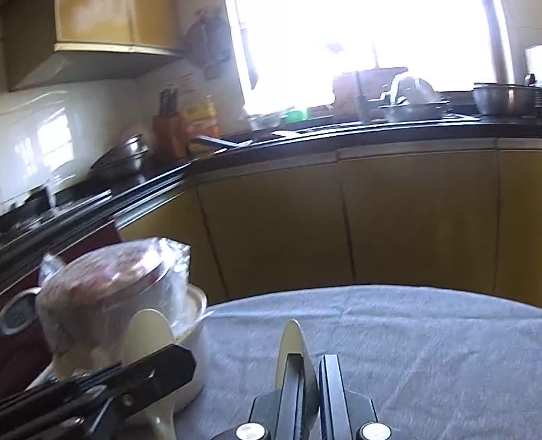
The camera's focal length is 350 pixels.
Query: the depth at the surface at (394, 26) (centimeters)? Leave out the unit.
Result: 128.8
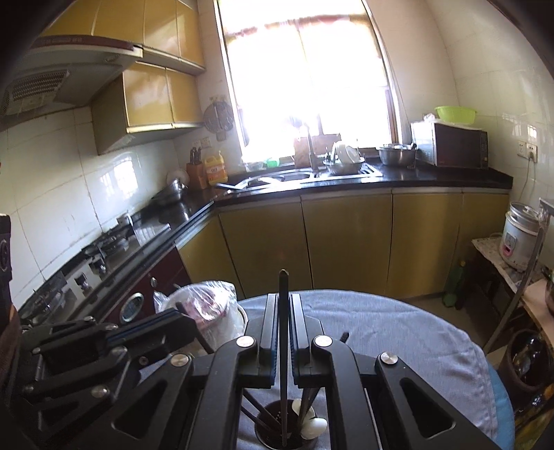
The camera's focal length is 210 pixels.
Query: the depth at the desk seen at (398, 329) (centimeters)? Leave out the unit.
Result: 39.0
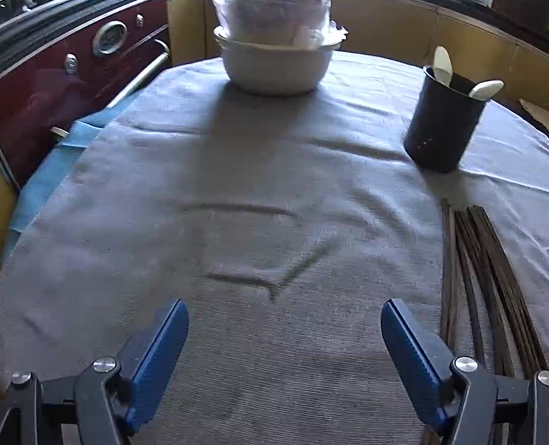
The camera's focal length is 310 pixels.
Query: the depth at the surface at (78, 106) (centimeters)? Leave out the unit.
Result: 37.0
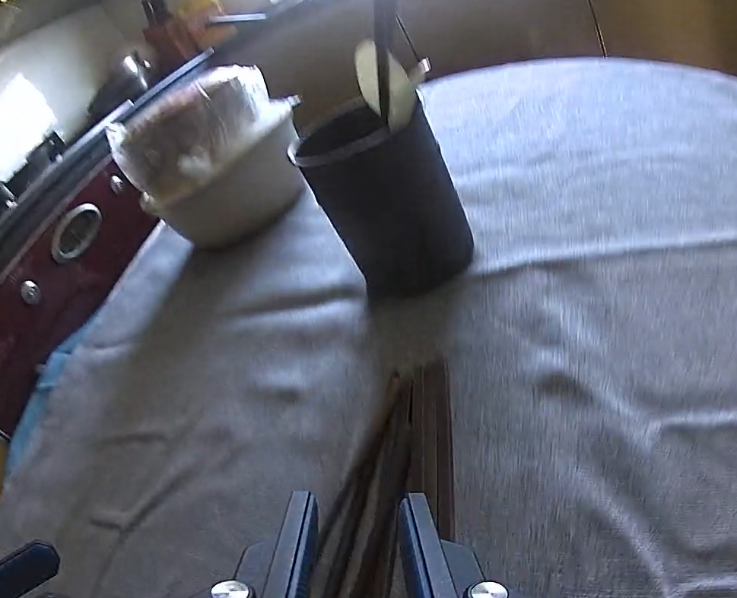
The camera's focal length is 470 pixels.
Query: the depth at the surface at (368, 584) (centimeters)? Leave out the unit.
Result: 16.4
